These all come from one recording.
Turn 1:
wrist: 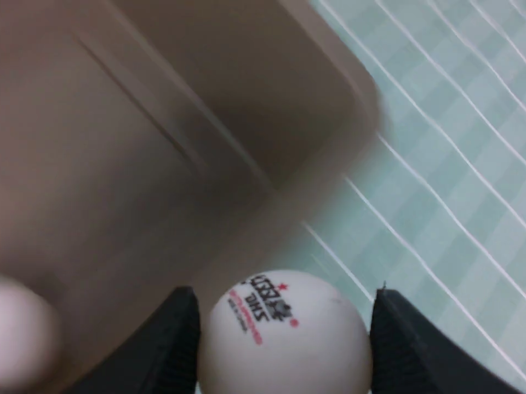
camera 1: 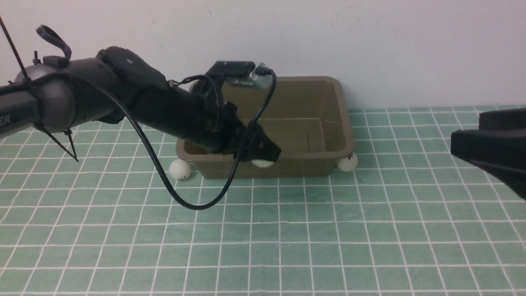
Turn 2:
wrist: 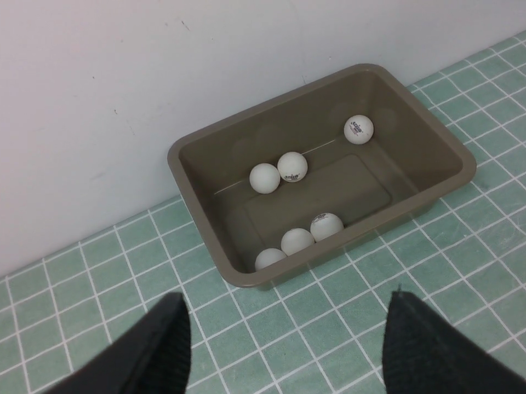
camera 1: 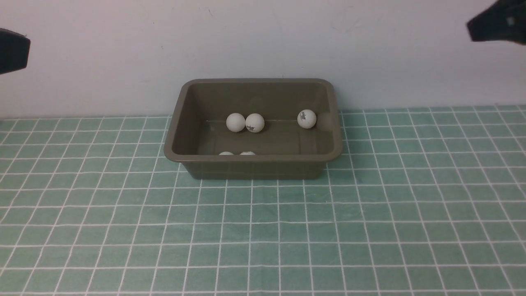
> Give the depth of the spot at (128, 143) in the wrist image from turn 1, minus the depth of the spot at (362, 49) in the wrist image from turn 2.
-367 mm
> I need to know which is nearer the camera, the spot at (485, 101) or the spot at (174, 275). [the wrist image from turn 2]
the spot at (174, 275)
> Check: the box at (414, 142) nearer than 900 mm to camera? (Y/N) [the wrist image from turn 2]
Y
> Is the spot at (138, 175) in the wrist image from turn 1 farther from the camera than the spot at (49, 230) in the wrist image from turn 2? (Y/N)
N
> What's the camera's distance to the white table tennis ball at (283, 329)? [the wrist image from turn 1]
~101 mm
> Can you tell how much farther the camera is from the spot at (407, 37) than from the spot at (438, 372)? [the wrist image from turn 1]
~332 mm
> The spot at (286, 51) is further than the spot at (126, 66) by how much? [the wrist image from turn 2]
~83 mm
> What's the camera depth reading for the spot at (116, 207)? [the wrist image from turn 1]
~276 mm
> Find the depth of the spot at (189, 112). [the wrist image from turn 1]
~308 mm
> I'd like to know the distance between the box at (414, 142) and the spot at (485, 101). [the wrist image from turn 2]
~186 mm
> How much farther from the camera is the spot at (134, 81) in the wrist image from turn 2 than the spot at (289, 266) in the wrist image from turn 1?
232 mm
